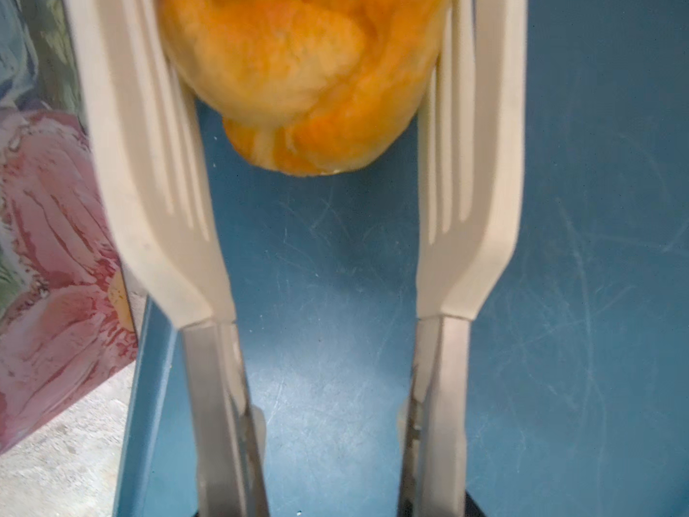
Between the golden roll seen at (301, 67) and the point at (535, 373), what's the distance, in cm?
14.0 cm
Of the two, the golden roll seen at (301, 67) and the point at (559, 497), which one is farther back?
the point at (559, 497)
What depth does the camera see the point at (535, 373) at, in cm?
13.8 cm
